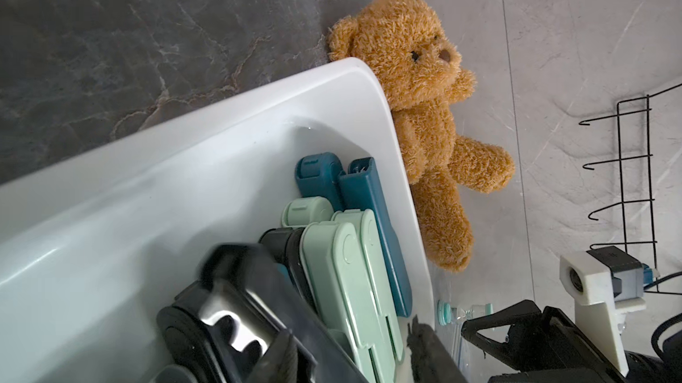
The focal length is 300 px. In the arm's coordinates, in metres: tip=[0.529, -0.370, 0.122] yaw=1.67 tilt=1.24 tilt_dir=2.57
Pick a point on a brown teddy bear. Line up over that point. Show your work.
Brown teddy bear: at (420, 74)
Where the gripper would land: (222, 336)
Offset right in the picture ~ 0.155 m
Offset up in the picture ~ 0.212 m
Picture right, in the arm's axes = (cos(yaw), sin(yaw)) = (cos(1.67), sin(1.67)) = (-0.099, 0.995)
Picture up, in the arm's axes = (-sin(yaw), cos(yaw)) = (-0.995, -0.099)
Move = offset right * picture right + offset up * picture up = 0.155 * (-0.099, 0.995) + 0.212 * (-0.995, -0.099) = (-0.226, 0.133) m
Goal = tip + move = (0.529, -0.370) + (-0.226, 0.133) = (0.303, -0.237) m
Distance to move = sqrt((-0.226)**2 + 0.133**2) = 0.262 m
Already lined up (within 0.02 m)? 0.262 >= 0.02, so no
